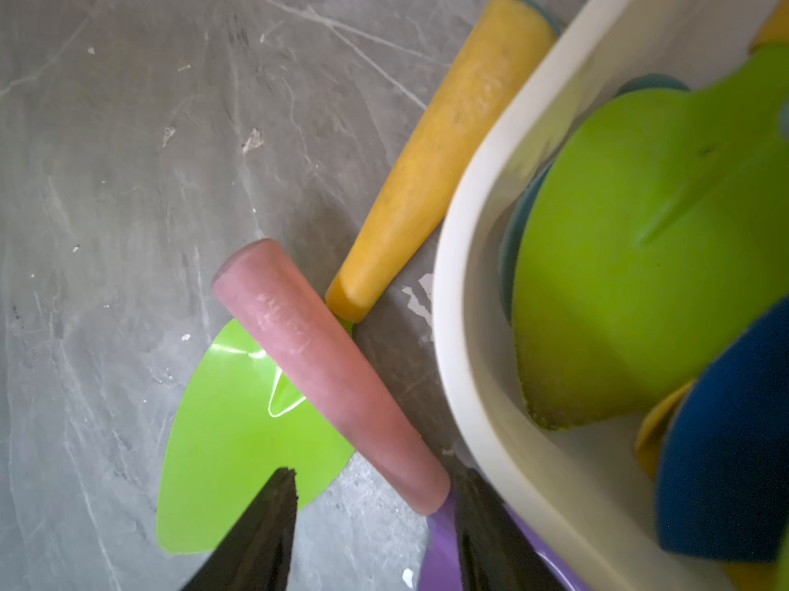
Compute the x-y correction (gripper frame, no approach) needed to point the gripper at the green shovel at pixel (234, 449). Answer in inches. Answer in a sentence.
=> To line the gripper up with the green shovel at pixel (234, 449) in its own frame, it should move 2.3 in left and 1.4 in down.
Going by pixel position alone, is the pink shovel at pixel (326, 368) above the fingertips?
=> Yes.
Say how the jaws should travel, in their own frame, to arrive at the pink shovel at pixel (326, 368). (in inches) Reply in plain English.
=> 0.5 in left, 0.8 in up and 1.0 in forward, relative to the hand.
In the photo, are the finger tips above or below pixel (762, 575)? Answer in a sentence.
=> In the photo, the finger tips are above pixel (762, 575).
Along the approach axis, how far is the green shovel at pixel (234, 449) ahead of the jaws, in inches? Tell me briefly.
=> Approx. 1.6 in.
